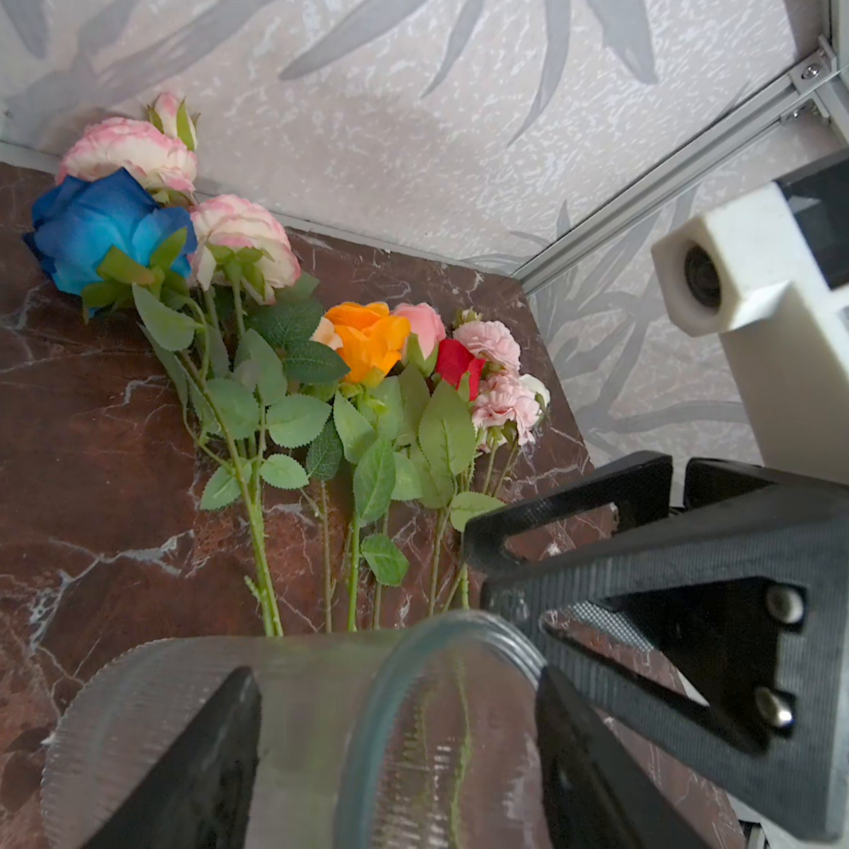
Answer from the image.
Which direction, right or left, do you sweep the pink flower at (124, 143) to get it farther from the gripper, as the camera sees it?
left
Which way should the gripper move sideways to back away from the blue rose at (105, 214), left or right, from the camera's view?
right
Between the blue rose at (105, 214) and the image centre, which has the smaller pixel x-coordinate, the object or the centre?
the object
